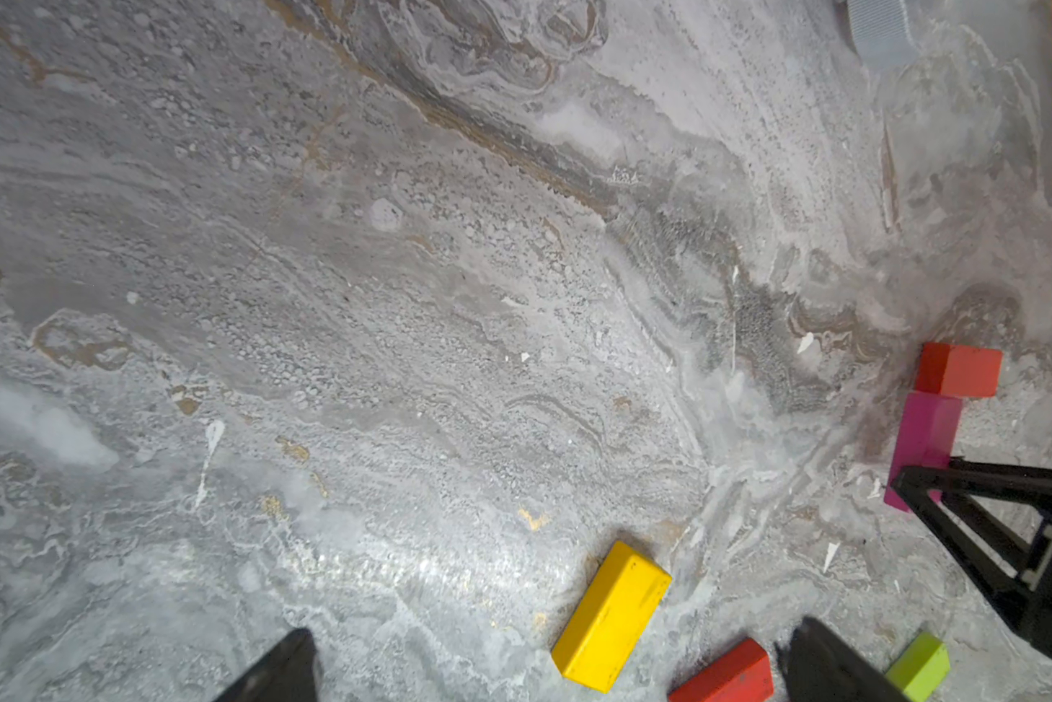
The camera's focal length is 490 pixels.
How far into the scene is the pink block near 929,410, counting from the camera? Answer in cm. 27.4 centimeters
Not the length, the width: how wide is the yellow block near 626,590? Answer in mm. 32 millimeters
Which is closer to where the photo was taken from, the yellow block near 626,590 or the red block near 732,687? the yellow block
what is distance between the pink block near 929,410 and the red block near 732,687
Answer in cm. 18.1 centimeters
